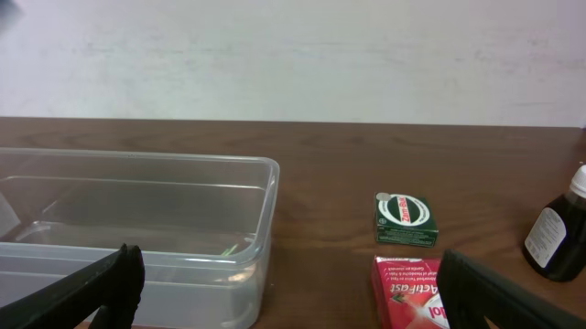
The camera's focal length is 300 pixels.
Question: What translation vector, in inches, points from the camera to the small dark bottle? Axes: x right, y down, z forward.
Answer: (9.6, 3.1, 10.7)

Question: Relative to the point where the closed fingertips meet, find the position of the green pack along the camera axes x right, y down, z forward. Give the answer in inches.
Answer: (4.9, 1.0, 8.9)

